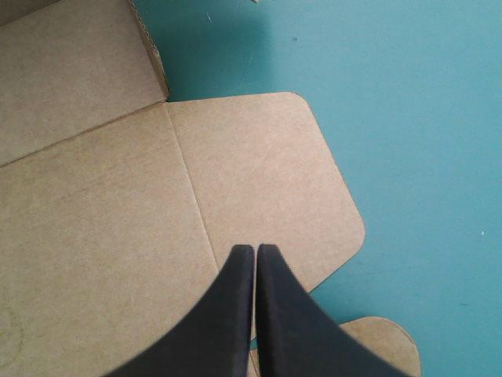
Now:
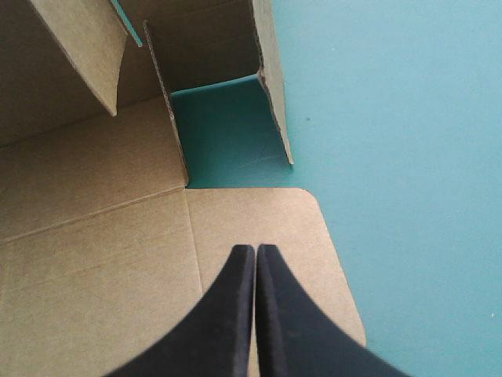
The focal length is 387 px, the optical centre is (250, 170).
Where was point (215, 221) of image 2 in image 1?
[202, 132]
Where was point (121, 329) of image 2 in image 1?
[117, 247]
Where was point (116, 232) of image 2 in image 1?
[97, 154]
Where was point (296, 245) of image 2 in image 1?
[289, 149]
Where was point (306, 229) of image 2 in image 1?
[298, 132]
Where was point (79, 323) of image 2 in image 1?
[72, 246]
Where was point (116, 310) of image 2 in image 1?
[109, 230]
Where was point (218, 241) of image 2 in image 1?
[207, 153]
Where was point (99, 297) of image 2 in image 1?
[89, 219]
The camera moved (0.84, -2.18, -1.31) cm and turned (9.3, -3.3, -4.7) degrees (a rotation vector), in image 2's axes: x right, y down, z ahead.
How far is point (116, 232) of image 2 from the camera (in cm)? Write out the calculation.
Match in image 1: (97, 154)
Lens distortion: small
With the camera's turn undone = (97, 154) rotated by (-9.3, 3.3, 4.7) degrees = (121, 205)
Shift in y = 205 - 232 = -27 px
Pixels from centre = 205 - 170 = 35 px
Depth = (focal length · move down - pixels from centre · move ahead) / shift = (387 · (-2.18) - 35 · (-1.31)) / (-27) = (-843.66 - (-45.85)) / (-27) = -797.81 / (-27) = 29.5 cm
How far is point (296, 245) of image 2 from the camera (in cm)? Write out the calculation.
Match in image 1: (289, 149)
Lens distortion: small
With the camera's turn undone = (289, 149) rotated by (-9.3, 3.3, 4.7) degrees = (311, 216)
Shift in y = 216 - 245 = -29 px
Pixels from centre = 216 - 170 = 46 px
Depth = (focal length · move down - pixels from centre · move ahead) / shift = (387 · (-2.18) - 46 · (-1.31)) / (-29) = (-843.66 - (-60.26)) / (-29) = -783.4 / (-29) = 27.0 cm
